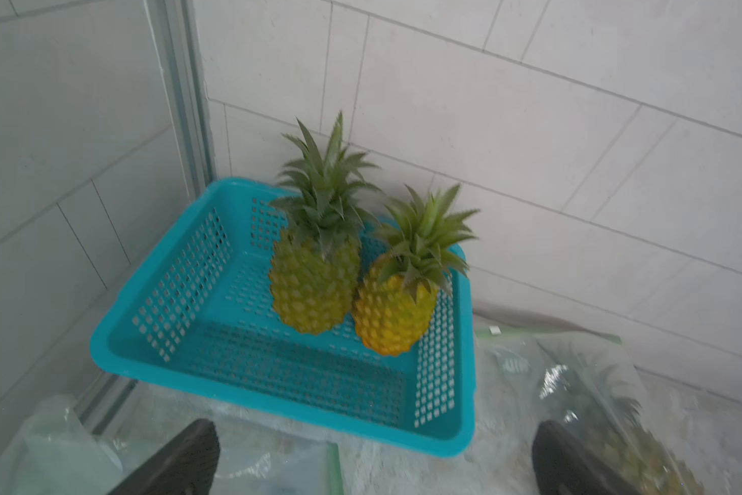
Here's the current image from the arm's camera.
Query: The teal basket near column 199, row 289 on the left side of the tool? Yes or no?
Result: yes
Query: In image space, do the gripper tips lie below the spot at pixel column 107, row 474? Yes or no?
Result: no
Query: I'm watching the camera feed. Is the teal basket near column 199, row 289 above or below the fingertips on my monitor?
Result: above
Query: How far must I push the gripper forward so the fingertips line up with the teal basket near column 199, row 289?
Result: roughly 27.8 cm
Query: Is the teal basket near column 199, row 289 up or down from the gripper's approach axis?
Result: down
